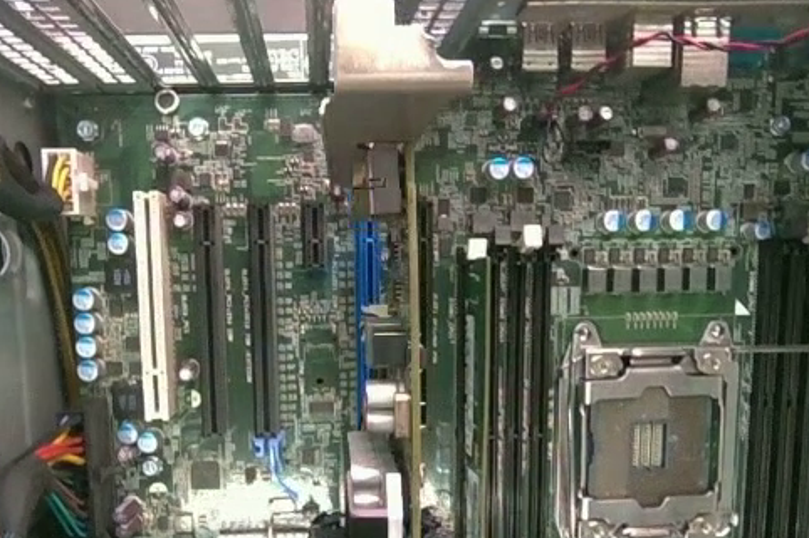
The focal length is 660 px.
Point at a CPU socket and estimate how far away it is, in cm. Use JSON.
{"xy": [643, 453], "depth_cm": 27.2}
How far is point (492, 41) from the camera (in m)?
0.24
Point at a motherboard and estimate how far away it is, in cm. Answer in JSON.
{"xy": [647, 247], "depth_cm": 26.3}
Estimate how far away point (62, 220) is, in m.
0.24
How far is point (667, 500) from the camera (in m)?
0.27
